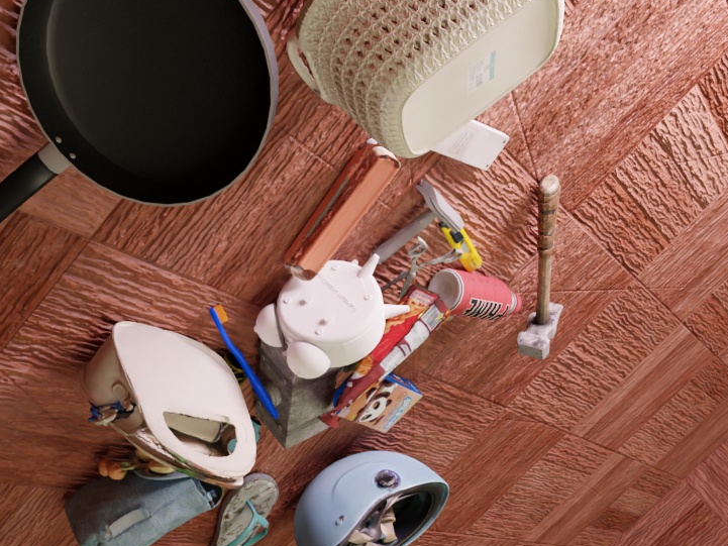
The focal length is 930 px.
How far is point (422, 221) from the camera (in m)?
1.130
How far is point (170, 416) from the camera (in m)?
0.972
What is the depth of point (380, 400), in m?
1.385
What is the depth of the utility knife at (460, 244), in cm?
126.0
